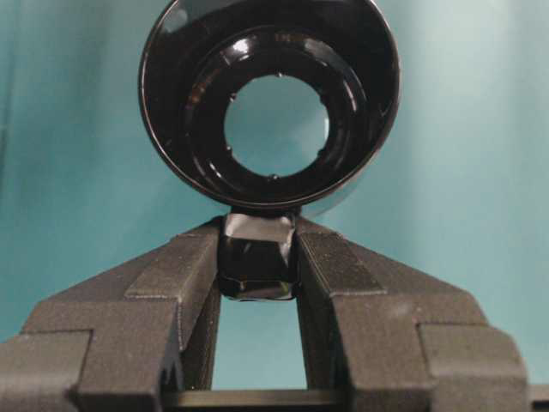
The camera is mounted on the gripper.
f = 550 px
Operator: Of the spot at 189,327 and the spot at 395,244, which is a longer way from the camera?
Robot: The spot at 395,244 lies farther out.
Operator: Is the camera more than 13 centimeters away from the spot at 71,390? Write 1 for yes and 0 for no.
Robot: 0
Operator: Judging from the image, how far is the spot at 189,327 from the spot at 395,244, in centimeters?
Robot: Just about 14.5 centimeters.
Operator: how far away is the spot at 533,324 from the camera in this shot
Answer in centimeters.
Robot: It's roughly 22.1 centimeters from the lens.
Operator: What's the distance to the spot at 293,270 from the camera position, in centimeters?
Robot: Roughly 13.1 centimeters.
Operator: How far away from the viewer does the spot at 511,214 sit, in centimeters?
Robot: Depth: 22.8 centimeters.
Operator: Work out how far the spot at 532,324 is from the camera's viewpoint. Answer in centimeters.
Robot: 22.1 centimeters.
